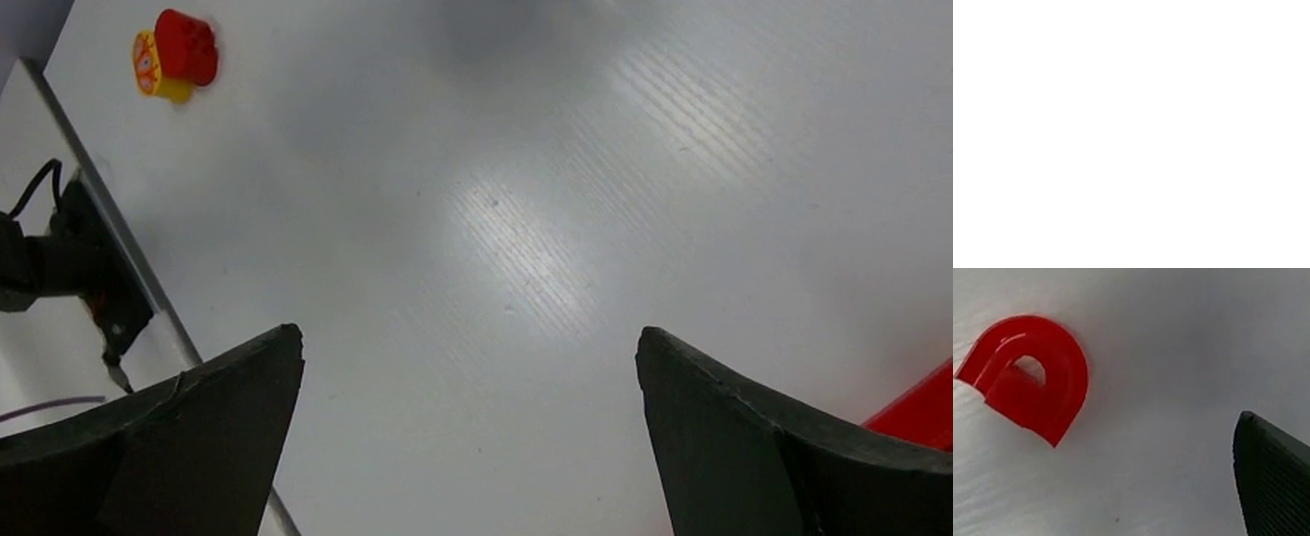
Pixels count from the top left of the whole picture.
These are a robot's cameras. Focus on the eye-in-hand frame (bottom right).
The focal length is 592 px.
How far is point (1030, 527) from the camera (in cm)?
23.8
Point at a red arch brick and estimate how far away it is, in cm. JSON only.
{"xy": [1030, 378], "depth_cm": 22.8}
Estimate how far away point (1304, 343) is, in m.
0.235
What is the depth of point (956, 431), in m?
0.236
